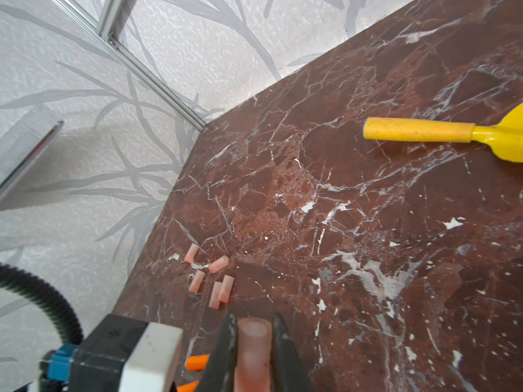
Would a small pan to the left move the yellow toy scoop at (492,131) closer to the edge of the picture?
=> Yes.
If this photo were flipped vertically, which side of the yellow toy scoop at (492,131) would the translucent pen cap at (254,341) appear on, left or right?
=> Left.
